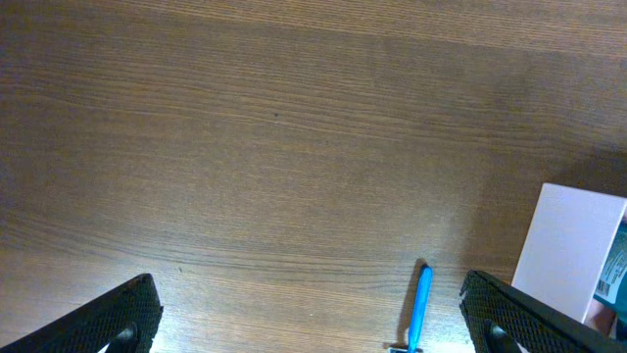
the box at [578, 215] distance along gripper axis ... 6.5 in.
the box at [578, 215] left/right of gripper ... Right.
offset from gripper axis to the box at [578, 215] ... Right 9.2 in; down 3.2 in.
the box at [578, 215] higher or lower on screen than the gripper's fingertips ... Higher.
